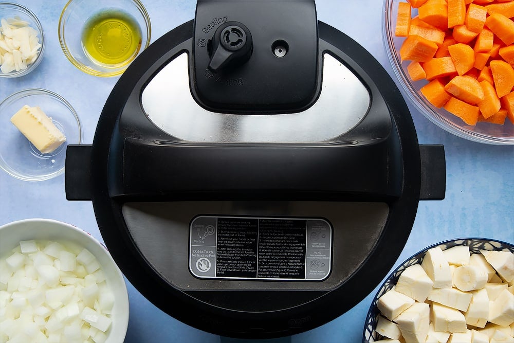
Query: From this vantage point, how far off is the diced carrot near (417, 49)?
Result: Close to 75.6 cm.
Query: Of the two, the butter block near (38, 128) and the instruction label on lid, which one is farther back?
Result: The butter block sits farther back.
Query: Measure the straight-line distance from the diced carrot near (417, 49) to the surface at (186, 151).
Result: About 29.8 cm, straight-line.
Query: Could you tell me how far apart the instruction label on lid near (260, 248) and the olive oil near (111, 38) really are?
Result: It comes to 32.5 cm.
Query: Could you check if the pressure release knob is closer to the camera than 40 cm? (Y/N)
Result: N
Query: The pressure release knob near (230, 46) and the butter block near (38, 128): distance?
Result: approx 30.0 cm
